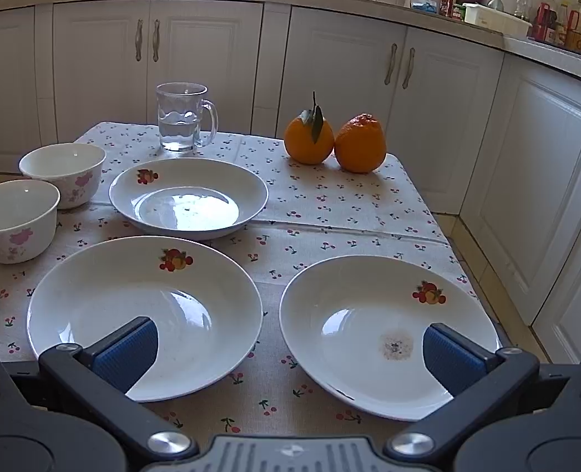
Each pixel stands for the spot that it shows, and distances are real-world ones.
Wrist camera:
(1) Distance from point x=471, y=218 to point x=351, y=398?
Solution: The actual distance between point x=351, y=398 and point x=471, y=218 is close to 1376mm.
(2) Can you tell how far point x=240, y=61 is from the camera?
Solution: The camera depth at point x=240, y=61 is 1256mm.
(3) Work out how far point x=535, y=239 is from the camera's viewpoint.
Solution: The distance from the camera to point x=535, y=239 is 1047mm.
(4) 1000mm: is point x=379, y=216 farther than that from the camera?
Solution: no
(5) Tell me which of point x=254, y=353 and point x=471, y=218 is more distant from the lens.
Solution: Depth comparison of point x=254, y=353 and point x=471, y=218: the farther is point x=471, y=218.
(6) Depth-wise, point x=351, y=398 or point x=226, y=137: which comes first?
Solution: Point x=351, y=398 and point x=226, y=137 differ in depth, and the closer of them is point x=351, y=398.
(7) What's the straight distance from point x=535, y=239 over to point x=379, y=216?
Solution: The actual distance between point x=535, y=239 and point x=379, y=216 is close to 783mm.
